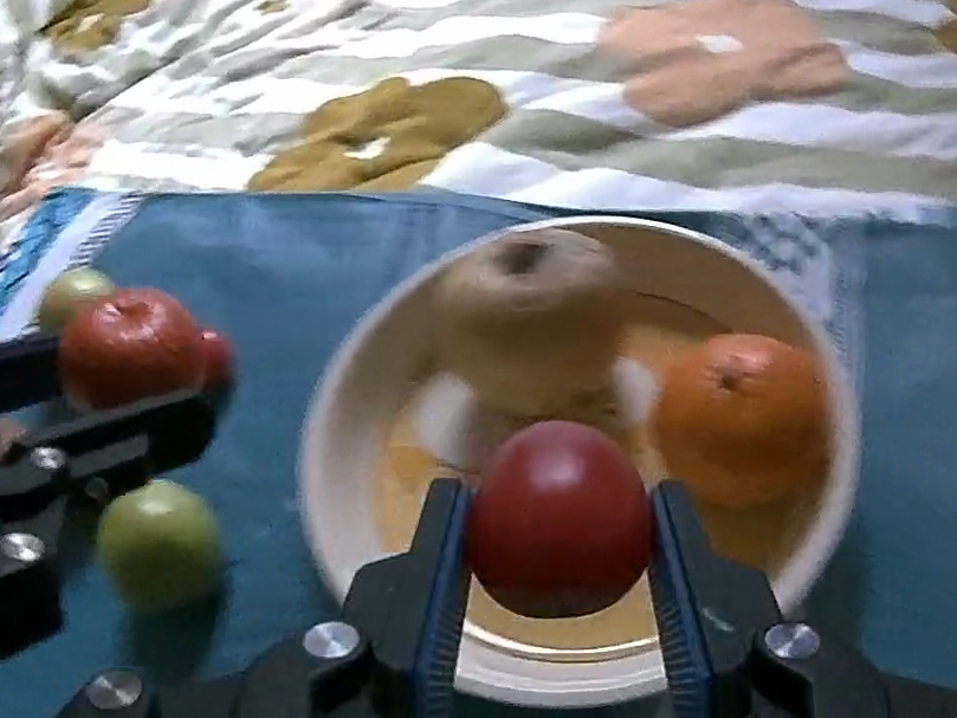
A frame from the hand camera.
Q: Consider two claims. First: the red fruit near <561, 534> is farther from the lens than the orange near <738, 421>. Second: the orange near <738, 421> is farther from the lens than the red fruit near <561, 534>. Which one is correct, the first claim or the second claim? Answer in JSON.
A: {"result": "the second claim"}
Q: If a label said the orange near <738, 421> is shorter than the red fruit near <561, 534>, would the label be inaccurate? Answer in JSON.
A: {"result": "yes"}
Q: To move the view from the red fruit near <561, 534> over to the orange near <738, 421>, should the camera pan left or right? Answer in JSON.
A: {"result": "right"}
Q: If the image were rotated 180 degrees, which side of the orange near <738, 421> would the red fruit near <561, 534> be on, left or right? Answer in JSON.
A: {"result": "right"}
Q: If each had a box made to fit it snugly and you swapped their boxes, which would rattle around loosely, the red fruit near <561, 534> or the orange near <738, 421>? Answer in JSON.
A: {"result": "the red fruit"}
